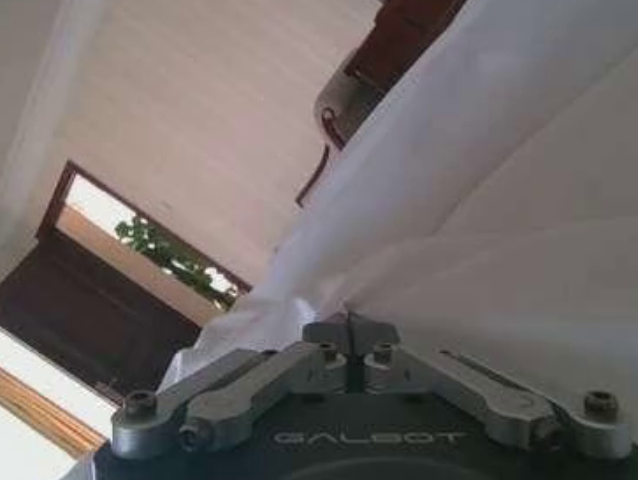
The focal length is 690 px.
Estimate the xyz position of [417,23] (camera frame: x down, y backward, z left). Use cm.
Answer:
(-95.5, -297.4, -43.5)

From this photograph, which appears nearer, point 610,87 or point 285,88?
point 610,87

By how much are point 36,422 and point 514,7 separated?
18.360 feet

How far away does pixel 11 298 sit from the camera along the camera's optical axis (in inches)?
193.86

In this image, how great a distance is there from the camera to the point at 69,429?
5334mm

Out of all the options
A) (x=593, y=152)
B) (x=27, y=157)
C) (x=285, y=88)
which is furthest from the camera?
(x=27, y=157)

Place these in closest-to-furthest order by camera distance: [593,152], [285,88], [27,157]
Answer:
[593,152]
[285,88]
[27,157]

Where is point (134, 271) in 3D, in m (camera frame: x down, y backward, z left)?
(0.241, -5.423, 1.442)

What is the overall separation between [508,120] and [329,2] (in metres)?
3.28

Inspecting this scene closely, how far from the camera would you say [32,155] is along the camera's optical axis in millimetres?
4755

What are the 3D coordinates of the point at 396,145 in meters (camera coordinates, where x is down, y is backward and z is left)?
(-0.062, -0.447, -0.050)

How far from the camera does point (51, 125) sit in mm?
4564

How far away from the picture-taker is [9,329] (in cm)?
481.1

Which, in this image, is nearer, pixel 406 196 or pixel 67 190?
pixel 406 196

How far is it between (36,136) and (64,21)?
0.97 meters

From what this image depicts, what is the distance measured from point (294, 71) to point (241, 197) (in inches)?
39.40

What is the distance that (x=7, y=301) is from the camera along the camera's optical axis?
16.070ft

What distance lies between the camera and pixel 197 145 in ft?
14.16

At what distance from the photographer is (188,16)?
3792 millimetres

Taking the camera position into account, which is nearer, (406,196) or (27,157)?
(406,196)

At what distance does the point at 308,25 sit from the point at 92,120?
1692 mm

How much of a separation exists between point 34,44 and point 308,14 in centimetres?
165.3

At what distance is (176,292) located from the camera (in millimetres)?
5507
